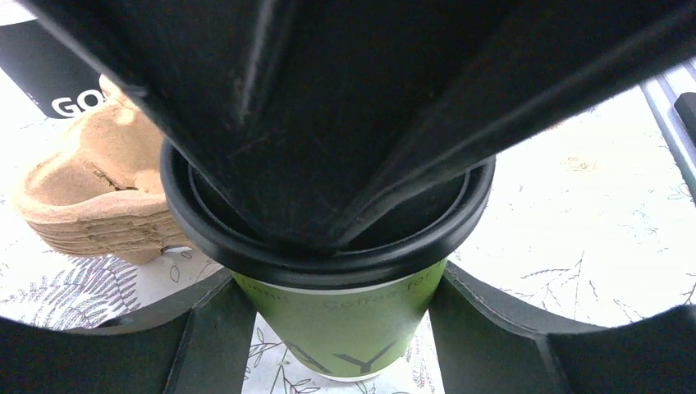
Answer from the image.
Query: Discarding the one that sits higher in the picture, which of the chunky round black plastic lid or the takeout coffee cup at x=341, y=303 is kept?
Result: the takeout coffee cup
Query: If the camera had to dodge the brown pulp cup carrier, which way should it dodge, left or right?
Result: right
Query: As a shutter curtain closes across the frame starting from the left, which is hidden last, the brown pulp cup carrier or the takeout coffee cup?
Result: the takeout coffee cup
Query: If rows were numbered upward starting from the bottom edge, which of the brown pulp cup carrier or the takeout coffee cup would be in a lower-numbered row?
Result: the takeout coffee cup
